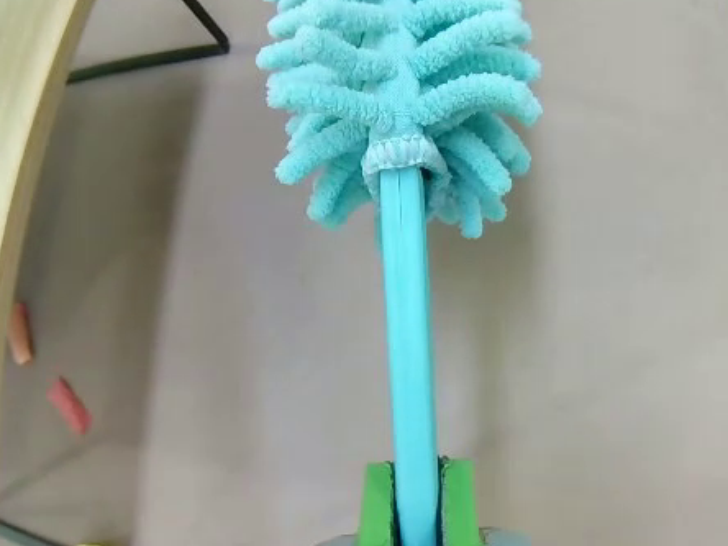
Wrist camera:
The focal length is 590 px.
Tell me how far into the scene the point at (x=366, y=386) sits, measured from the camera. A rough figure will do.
14 in
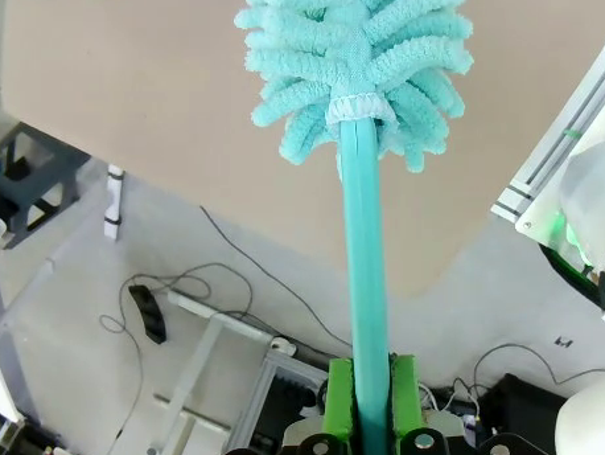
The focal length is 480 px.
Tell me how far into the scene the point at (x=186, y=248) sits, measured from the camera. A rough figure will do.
73 in
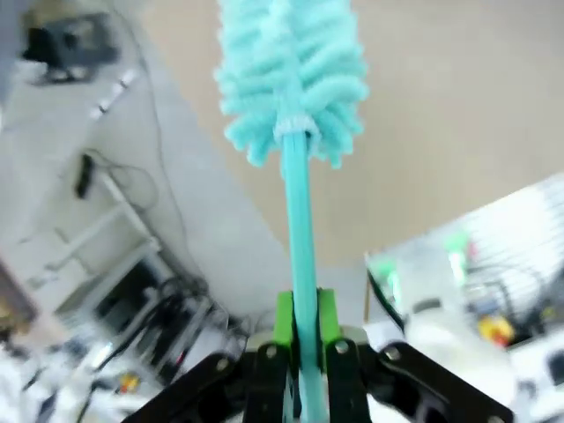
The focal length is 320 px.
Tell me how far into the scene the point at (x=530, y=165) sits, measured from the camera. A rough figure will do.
16 in
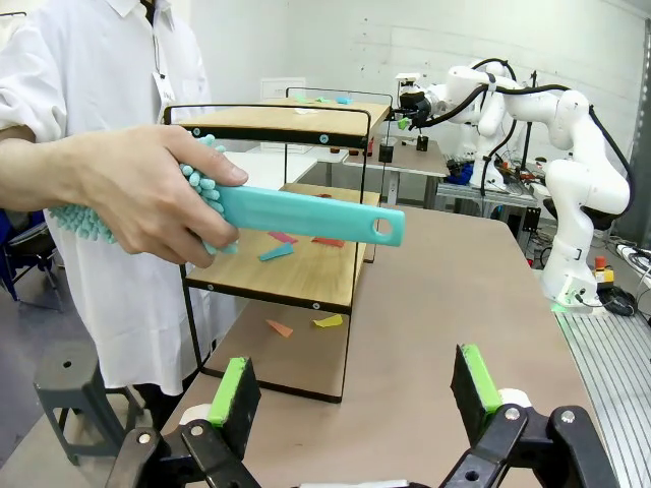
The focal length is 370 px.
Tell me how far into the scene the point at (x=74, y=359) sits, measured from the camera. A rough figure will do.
41 in
